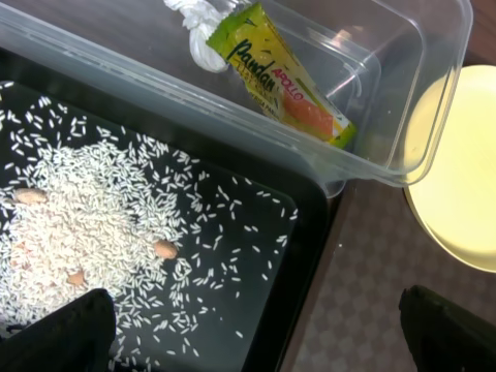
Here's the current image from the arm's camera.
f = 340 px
To line the hand up with the wrapper seen at [278, 71], how far left or right, and how far up or down? Reply in plain English.
Pointing the fingers straight at the wrapper seen at [278, 71] calls for a shift of 0.7 inches right and 1.5 inches up.

What's the remaining forward stroke to the wrapper seen at [278, 71]? Reply in plain English.
Moving straight along its axis, the tool tip reaches the level of the wrapper seen at [278, 71] after 7.5 inches.

What side-to-side motion aligns the claw with the rice seen at [119, 227]? Reply in plain English.
The lateral move that lines the hand up with the rice seen at [119, 227] is 3.9 inches left.

Along the approach direction, how far must the gripper still advance to reach the rice seen at [119, 227]? Reply in plain English.
Ignoring sideways offset, the rice seen at [119, 227] is ahead of the fingertips along the tool axis by 5.4 inches.

